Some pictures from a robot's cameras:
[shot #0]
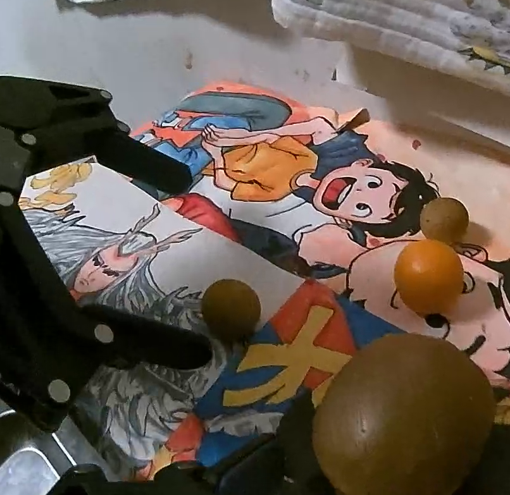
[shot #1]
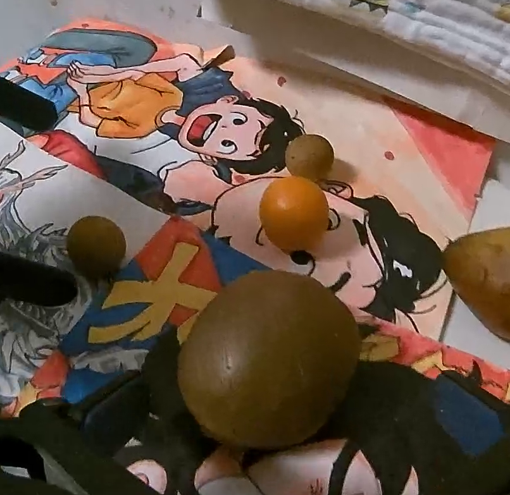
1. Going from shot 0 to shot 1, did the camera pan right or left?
right
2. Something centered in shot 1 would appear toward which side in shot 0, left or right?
right
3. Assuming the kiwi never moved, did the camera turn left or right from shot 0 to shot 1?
right
